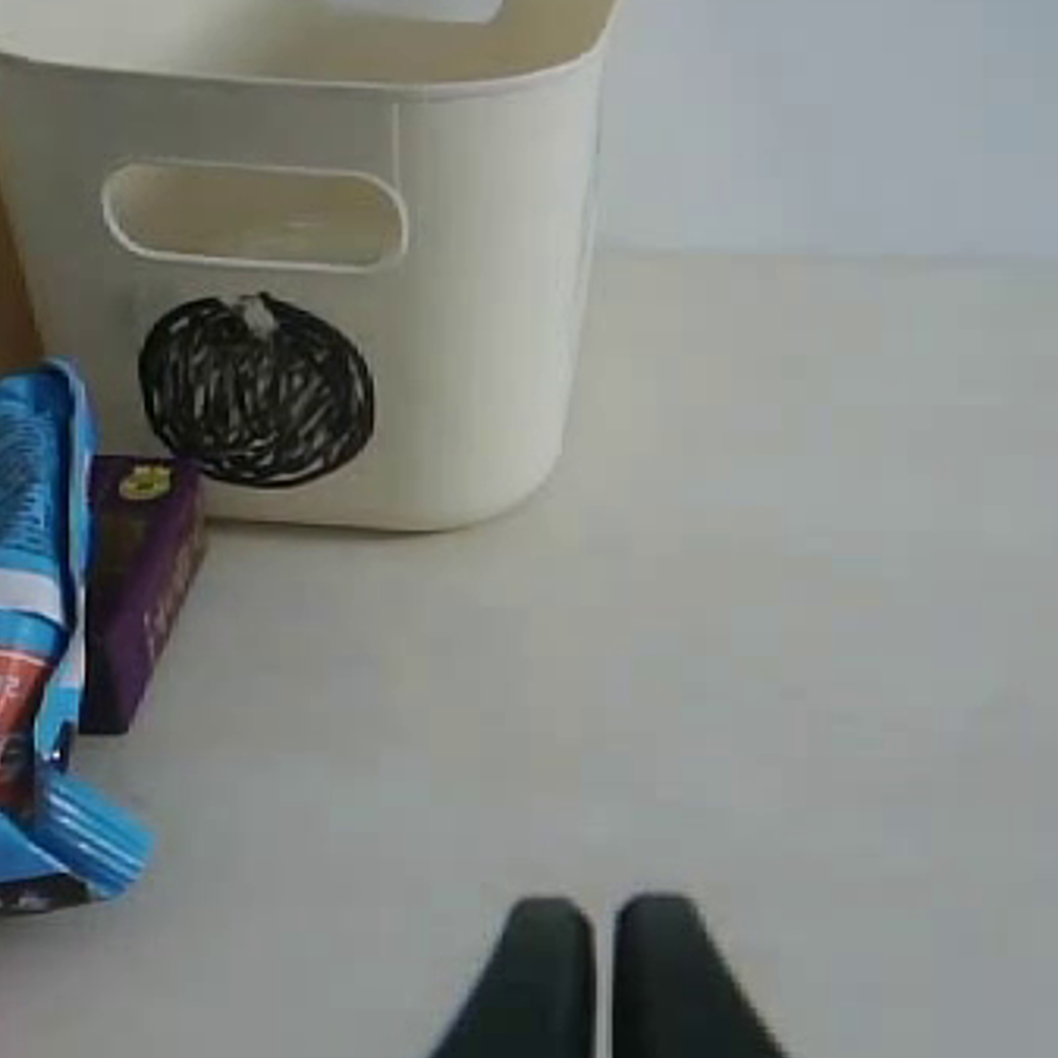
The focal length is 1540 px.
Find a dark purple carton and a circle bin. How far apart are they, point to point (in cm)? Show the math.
Dark purple carton: at (145, 497), depth ≈ 43.1 cm
Circle bin: at (293, 130), depth ≈ 38.9 cm
Offset across the image ≈ 10.3 cm
Depth offset = 43.1 - 38.9 = 4.2 cm
Total distance = sqrt(offset across the image^2 + depth offset^2) = sqrt(10.3^2 + 4.2^2) = 11.1 cm
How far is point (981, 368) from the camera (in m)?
0.58
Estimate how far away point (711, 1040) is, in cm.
9.3
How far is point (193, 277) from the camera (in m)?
0.42
